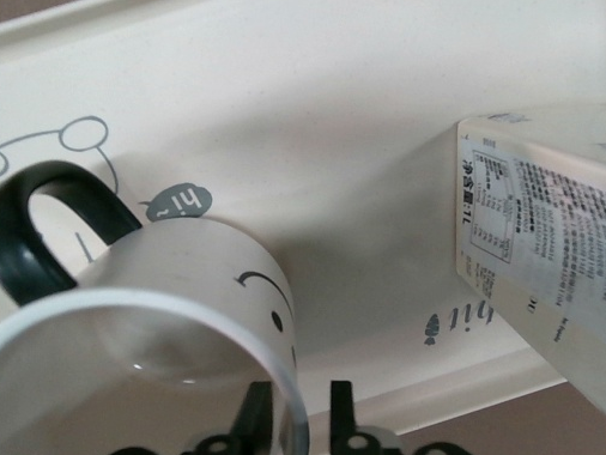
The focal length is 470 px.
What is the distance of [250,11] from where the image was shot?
0.578ft

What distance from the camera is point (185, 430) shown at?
7.66 inches

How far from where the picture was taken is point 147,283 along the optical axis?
12.5 centimetres

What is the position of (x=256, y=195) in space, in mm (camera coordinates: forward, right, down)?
(198, -19, -13)

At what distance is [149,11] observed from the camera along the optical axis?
174mm

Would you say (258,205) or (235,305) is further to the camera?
(258,205)

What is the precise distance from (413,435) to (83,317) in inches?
6.85

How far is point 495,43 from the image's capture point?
7.21 inches

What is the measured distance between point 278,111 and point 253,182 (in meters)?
0.031

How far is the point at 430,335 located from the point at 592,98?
0.129m

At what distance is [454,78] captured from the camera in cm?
18.7

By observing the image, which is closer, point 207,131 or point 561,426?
point 207,131

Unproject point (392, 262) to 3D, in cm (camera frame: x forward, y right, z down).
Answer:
(21.2, 4.1, 1.6)

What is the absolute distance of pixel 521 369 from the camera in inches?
9.10

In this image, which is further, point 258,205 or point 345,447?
point 258,205

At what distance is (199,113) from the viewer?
0.187 m

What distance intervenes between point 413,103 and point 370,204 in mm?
46
